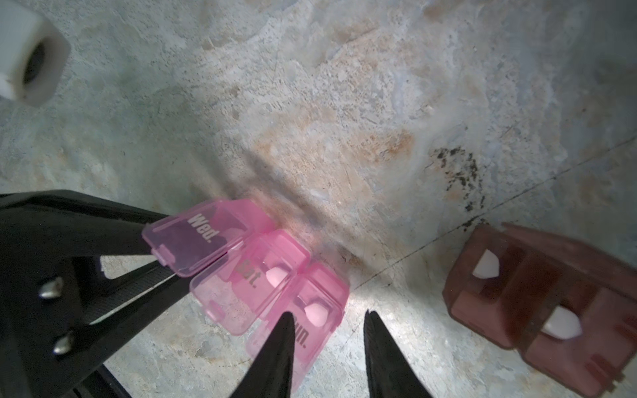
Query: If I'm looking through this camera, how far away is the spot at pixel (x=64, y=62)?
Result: around 7.3 inches
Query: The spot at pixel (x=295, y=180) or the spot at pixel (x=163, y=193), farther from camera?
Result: the spot at pixel (x=163, y=193)
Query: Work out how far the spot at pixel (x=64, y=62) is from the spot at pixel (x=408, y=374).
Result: around 12.2 inches
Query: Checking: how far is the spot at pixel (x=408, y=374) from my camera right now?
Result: around 2.5 inches
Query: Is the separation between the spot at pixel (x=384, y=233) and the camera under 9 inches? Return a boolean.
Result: true
